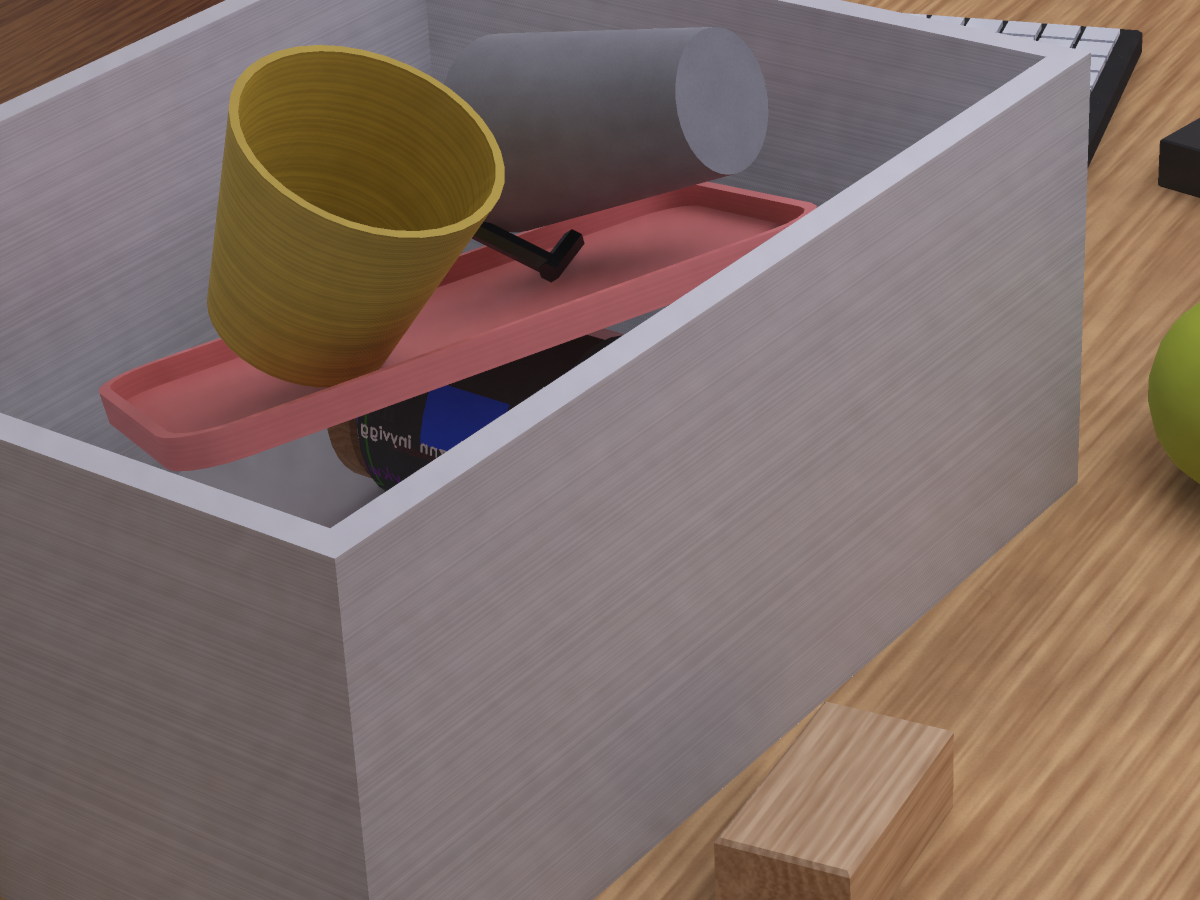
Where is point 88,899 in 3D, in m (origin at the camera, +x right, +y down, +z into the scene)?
(-0.153, 0.134, 0.940)

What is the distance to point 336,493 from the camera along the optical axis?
117.5 centimetres

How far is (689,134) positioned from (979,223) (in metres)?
0.10

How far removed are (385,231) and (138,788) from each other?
0.599 feet

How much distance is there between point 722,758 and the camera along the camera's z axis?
3.269 feet

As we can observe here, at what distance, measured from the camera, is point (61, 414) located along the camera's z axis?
1.13 metres

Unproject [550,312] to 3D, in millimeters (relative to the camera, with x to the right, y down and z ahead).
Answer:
(-16, -44, 998)

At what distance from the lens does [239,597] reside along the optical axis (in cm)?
83.4

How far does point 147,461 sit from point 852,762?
343 millimetres

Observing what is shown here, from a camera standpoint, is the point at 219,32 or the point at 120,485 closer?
the point at 120,485

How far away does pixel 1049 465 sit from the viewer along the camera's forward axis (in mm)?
1139

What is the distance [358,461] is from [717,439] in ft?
0.77

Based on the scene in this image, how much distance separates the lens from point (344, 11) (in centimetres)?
120.4

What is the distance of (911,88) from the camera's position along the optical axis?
1119mm

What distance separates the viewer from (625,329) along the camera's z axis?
1253 mm

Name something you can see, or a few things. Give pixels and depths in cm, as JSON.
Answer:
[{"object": "tray", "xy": [454, 327], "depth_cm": 105.7}, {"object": "block", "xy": [839, 811], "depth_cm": 93.5}]

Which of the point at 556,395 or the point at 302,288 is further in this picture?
the point at 302,288

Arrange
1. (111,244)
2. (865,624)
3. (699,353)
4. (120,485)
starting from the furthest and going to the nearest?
(111,244)
(865,624)
(699,353)
(120,485)
